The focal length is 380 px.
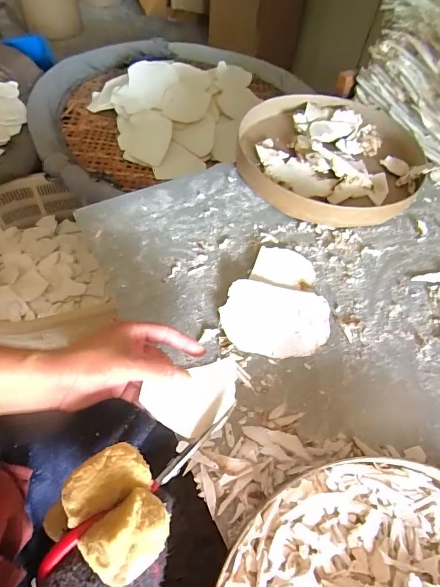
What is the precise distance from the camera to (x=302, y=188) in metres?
0.581

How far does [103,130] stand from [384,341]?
96.7 cm

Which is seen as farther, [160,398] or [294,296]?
[294,296]

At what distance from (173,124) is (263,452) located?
2.942 feet

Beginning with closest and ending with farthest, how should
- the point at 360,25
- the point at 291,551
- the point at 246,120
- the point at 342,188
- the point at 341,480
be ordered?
1. the point at 291,551
2. the point at 341,480
3. the point at 342,188
4. the point at 246,120
5. the point at 360,25

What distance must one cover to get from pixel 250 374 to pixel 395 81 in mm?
596

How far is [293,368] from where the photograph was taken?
1.419ft

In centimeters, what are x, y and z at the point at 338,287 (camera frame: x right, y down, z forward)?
(15.4, -0.7, 49.7)

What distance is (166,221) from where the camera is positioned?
1.787ft

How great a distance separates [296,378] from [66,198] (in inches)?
34.61

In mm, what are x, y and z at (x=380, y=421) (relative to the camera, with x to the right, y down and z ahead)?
(171, 136, 407)

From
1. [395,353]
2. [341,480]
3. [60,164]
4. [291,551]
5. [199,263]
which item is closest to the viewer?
[291,551]

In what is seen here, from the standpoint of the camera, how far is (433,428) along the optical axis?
1.333ft

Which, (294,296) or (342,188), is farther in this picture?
(342,188)

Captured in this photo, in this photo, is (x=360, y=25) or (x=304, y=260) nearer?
(x=304, y=260)

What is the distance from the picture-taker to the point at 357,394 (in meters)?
0.422

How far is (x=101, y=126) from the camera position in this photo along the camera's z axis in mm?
1093

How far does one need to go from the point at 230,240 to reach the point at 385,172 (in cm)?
28.7

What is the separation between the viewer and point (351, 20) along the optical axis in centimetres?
152.1

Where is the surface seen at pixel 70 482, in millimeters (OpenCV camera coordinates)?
(-103, 131, 263)

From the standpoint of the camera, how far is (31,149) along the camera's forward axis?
3.348ft

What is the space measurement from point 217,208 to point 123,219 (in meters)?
0.136

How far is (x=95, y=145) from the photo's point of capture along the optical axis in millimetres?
1032
